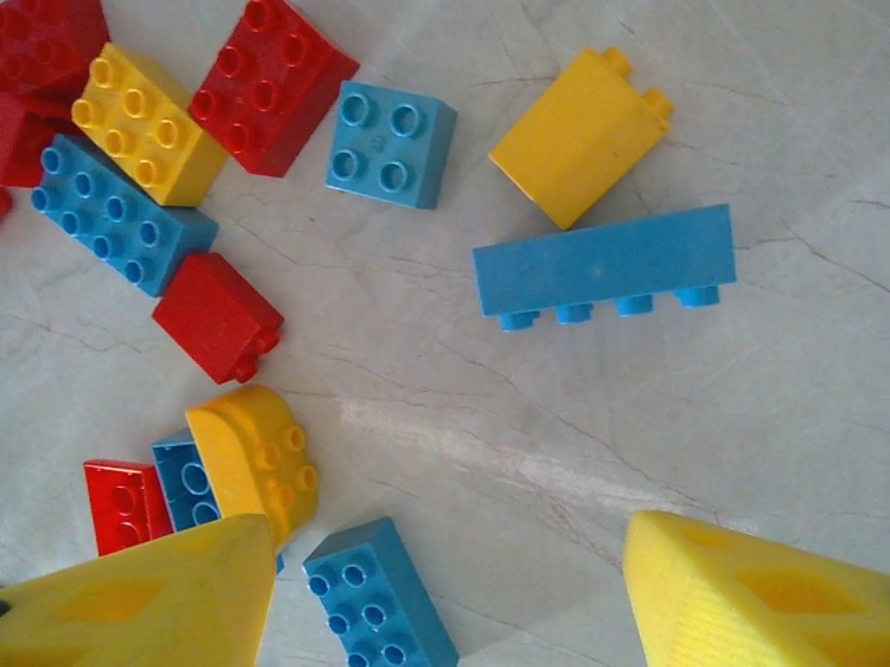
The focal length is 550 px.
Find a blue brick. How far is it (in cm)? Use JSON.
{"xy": [378, 606], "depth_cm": 19.0}
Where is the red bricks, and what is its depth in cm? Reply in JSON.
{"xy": [49, 42], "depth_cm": 18.9}
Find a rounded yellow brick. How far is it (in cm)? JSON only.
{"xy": [257, 459], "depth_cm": 18.8}
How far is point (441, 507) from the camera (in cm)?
20.0
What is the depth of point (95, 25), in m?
0.199
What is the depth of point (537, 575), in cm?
19.4
